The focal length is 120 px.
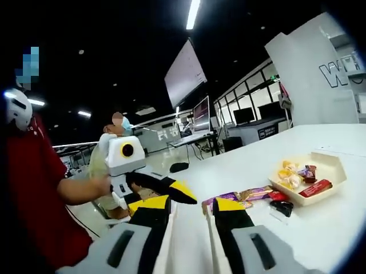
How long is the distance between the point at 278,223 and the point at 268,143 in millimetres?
592

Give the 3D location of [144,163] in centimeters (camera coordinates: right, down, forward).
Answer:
(-9.0, 3.9, 22.4)

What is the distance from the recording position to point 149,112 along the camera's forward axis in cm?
469.4

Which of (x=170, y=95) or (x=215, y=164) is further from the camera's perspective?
(x=170, y=95)

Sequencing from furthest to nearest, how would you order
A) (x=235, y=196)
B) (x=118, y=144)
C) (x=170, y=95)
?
(x=170, y=95) > (x=235, y=196) > (x=118, y=144)

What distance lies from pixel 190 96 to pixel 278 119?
2.180 m

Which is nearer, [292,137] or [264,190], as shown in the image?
[264,190]

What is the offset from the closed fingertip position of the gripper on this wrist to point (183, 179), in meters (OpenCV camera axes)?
(-0.036, 0.085, 0.323)

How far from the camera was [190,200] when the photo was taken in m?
0.161

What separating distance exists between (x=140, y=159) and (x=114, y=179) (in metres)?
0.064

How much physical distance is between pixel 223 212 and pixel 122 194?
151 mm

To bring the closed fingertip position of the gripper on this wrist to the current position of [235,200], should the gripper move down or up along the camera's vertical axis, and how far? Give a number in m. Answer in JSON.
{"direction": "down", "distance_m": 0.063}

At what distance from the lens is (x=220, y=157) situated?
62.6 cm

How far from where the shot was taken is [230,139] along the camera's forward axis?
2620 millimetres

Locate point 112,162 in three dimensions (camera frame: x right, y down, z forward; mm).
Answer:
(-131, 31, 171)

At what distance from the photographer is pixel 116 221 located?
0.431m

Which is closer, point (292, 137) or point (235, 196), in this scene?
point (235, 196)

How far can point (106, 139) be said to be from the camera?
0.182 meters

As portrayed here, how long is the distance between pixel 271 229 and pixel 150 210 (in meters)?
0.182

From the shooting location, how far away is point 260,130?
1.981 meters

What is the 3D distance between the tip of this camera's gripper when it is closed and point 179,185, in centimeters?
6.3

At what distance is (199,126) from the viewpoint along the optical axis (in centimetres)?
94.5

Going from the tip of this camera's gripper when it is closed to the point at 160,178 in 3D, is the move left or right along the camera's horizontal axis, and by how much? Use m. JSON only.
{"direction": "left", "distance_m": 0.063}

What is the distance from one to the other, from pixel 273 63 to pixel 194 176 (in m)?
3.892

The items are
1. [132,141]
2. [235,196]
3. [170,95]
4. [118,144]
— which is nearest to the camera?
[118,144]

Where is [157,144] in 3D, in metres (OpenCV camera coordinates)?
(-1.318, 0.017, 4.763)

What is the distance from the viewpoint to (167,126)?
4.733 metres
